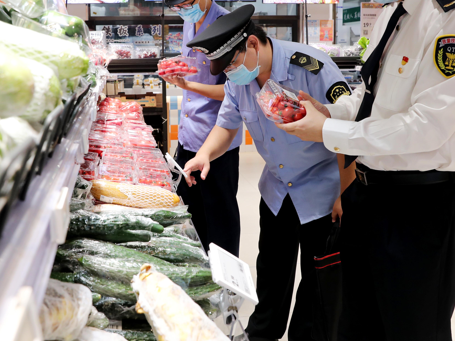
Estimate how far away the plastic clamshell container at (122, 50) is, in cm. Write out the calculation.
Opposite edges: (108, 51), (133, 51)
True size ≈ 34.2 cm
Size in pixels = 133 - 108 = 25 px
Focal length ≈ 480 px
Depth = focal length × true size / size in pixels = 480 × 34.2 / 25 = 656.6 cm
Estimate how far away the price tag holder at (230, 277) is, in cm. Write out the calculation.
Opposite edges: (211, 243), (257, 303)
True size ≈ 16.8 cm
Size in pixels = √((257 - 211)² + (303 - 243)²) = 76 px
Depth = focal length × true size / size in pixels = 480 × 16.8 / 76 = 106.1 cm
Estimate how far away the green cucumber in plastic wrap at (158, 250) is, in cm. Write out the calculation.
Opposite edges: (119, 244), (203, 250)
True size ≈ 21.5 cm
Size in pixels = √((203 - 119)² + (250 - 244)²) = 84 px
Depth = focal length × true size / size in pixels = 480 × 21.5 / 84 = 122.9 cm
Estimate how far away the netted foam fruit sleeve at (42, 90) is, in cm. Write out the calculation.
Opposite edges: (41, 63), (40, 123)
True size ≈ 8.9 cm
Size in pixels = √((41 - 40)² + (123 - 63)²) = 60 px
Depth = focal length × true size / size in pixels = 480 × 8.9 / 60 = 71.2 cm
